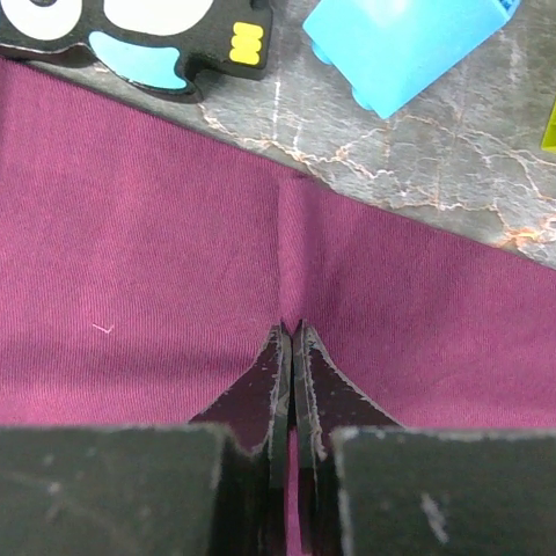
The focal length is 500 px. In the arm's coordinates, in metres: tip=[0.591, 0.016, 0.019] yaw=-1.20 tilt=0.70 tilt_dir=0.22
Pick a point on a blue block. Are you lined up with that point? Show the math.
Blue block: at (393, 43)
Spot straight below the gripper: (293, 333)
Error right in the picture ≈ 0.021 m
Error up in the picture ≈ 0.077 m
Picture right, in the arm's axes = (cos(yaw), sin(yaw)) = (cos(-1.20), sin(-1.20)) = (0.362, -0.932)
Picture up, in the arm's axes = (-sin(yaw), cos(yaw)) = (0.932, 0.362)
Move = error right * picture right + error up * picture up = 0.021 * (0.362, -0.932) + 0.077 * (0.932, 0.362) = (0.079, 0.008) m
Goal = tip + move = (0.591, 0.016) + (0.079, 0.008) = (0.670, 0.024) m
Distance to move = sqrt(0.079^2 + 0.008^2) = 0.079 m
Lined up (within 0.02 m)? 0.079 >= 0.02, so no
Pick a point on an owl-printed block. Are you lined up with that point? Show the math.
Owl-printed block: at (156, 39)
Spot straight below the gripper: (293, 333)
Error right in the picture ≈ -0.034 m
Error up in the picture ≈ 0.079 m
Picture right, in the arm's axes = (cos(yaw), sin(yaw)) = (cos(-1.20), sin(-1.20)) = (0.362, -0.932)
Picture up, in the arm's axes = (-sin(yaw), cos(yaw)) = (0.932, 0.362)
Move = error right * picture right + error up * picture up = -0.034 * (0.362, -0.932) + 0.079 * (0.932, 0.362) = (0.061, 0.060) m
Goal = tip + move = (0.591, 0.016) + (0.061, 0.060) = (0.652, 0.076) m
Distance to move = sqrt(0.061^2 + 0.060^2) = 0.086 m
Lined up (within 0.02 m)? 0.086 >= 0.02, so no
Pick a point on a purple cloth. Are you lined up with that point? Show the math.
Purple cloth: at (82, 254)
Spot straight below the gripper: (293, 333)
Error right in the picture ≈ -0.060 m
Error up in the picture ≈ 0.025 m
Picture right, in the arm's axes = (cos(yaw), sin(yaw)) = (cos(-1.20), sin(-1.20)) = (0.362, -0.932)
Picture up, in the arm's axes = (-sin(yaw), cos(yaw)) = (0.932, 0.362)
Move = error right * picture right + error up * picture up = -0.060 * (0.362, -0.932) + 0.025 * (0.932, 0.362) = (0.002, 0.065) m
Goal = tip + move = (0.591, 0.016) + (0.002, 0.065) = (0.593, 0.081) m
Distance to move = sqrt(0.002^2 + 0.065^2) = 0.065 m
Lined up (within 0.02 m)? 0.065 >= 0.02, so no
